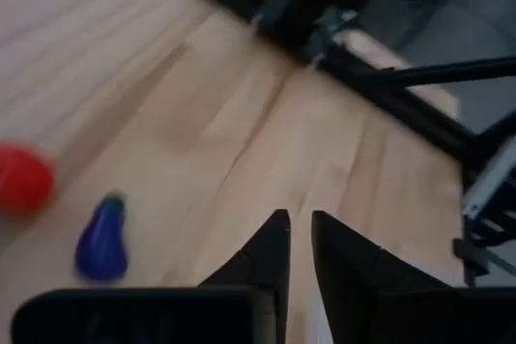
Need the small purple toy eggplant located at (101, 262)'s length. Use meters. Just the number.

0.063

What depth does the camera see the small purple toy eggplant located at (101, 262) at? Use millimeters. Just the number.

227

